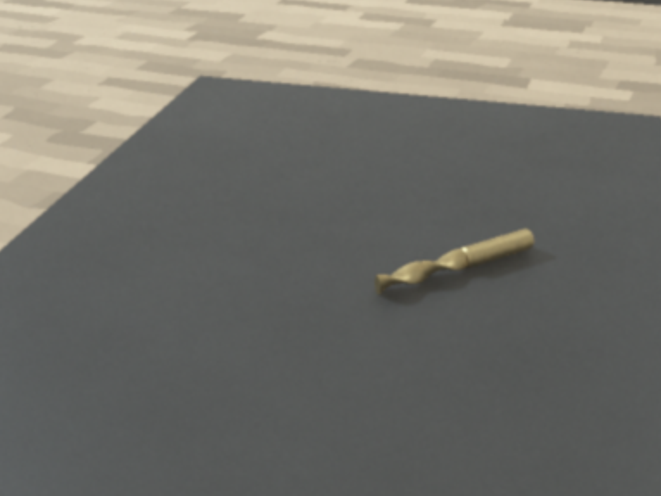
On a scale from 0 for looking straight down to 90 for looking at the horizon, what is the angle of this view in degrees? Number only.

61

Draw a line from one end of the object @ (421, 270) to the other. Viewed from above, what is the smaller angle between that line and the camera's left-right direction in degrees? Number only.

31

